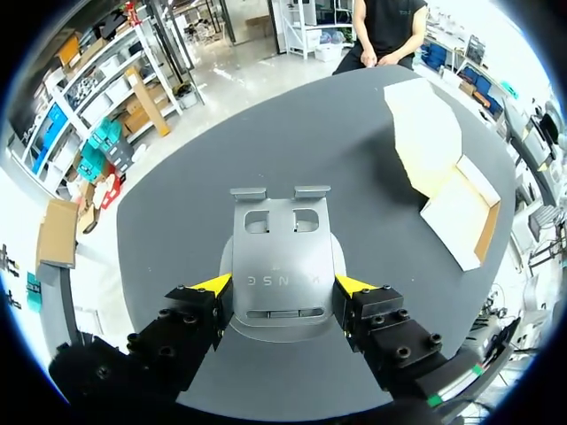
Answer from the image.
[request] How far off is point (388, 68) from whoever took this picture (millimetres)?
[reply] Around 500 mm.
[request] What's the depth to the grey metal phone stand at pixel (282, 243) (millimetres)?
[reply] The grey metal phone stand at pixel (282, 243) sits about 100 mm away.
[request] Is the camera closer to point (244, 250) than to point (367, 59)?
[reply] yes
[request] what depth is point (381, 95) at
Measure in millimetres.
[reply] Somewhere near 403 mm.
